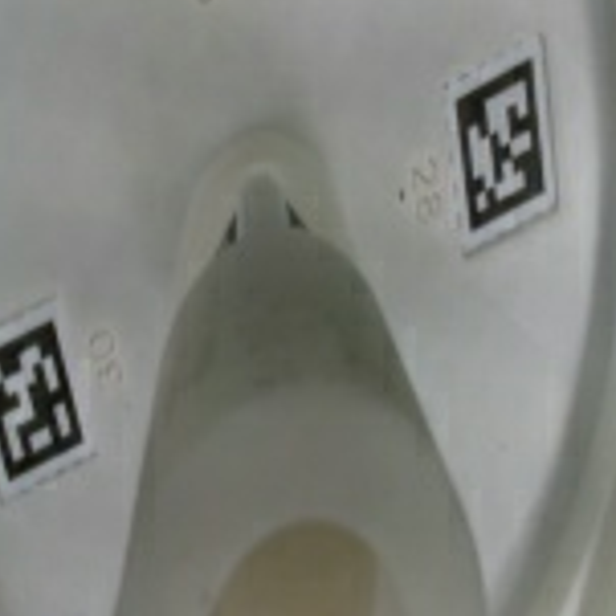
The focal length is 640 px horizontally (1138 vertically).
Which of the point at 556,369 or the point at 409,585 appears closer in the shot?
the point at 409,585

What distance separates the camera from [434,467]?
0.07 meters

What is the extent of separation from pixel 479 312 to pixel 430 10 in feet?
0.15

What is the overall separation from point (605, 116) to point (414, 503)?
0.12 metres

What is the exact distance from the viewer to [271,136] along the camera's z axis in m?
0.16

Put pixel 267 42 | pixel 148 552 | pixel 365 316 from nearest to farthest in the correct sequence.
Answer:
pixel 148 552, pixel 365 316, pixel 267 42

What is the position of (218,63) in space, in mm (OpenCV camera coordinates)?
(-21, -33, 157)

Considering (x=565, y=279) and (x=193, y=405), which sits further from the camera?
(x=565, y=279)

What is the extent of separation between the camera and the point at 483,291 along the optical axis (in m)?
0.17

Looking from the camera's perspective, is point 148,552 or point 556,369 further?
point 556,369

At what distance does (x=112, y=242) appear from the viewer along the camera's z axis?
0.16 m

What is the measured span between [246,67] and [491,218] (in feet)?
0.22

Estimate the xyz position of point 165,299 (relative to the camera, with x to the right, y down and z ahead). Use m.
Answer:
(-0.036, -0.001, 0.165)

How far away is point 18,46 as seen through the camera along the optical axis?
152 millimetres

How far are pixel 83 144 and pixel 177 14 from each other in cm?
2.9

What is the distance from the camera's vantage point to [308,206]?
155 mm

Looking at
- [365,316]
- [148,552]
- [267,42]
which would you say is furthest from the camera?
[267,42]

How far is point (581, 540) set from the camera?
0.574 feet

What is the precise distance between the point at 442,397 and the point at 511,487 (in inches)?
1.05

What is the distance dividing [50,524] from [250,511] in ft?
0.41

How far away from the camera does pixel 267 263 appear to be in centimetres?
9.1

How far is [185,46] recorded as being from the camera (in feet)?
0.51

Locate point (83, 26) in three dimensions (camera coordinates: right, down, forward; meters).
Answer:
(-0.052, -0.037, 0.153)
